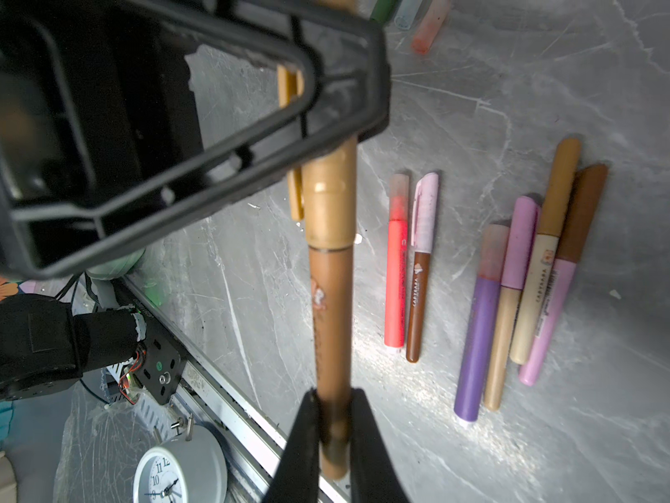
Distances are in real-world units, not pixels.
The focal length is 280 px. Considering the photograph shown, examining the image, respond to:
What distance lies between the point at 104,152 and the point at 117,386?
0.459 m

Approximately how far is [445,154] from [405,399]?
0.187m

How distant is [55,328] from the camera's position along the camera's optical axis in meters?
0.288

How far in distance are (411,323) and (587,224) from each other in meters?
0.127

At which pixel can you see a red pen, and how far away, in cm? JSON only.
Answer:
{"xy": [396, 269], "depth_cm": 22.5}

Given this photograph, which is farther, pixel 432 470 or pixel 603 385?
pixel 432 470

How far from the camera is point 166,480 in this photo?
28.1 cm

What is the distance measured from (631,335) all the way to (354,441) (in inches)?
7.91

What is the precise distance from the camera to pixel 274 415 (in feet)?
0.938

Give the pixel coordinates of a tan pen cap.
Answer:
(330,204)

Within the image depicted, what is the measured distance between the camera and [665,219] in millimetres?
168

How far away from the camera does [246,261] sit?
0.310 metres

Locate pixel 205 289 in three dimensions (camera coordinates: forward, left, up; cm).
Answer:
(33.7, 15.3, -4.1)

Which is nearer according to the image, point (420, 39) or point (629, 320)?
point (629, 320)

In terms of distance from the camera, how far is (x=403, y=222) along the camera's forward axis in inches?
8.89

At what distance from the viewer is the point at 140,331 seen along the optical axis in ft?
1.171

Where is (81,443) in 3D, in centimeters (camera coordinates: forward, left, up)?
(42.6, 37.8, -26.7)

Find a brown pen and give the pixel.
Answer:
[332, 313]

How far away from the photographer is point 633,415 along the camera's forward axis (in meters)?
0.173
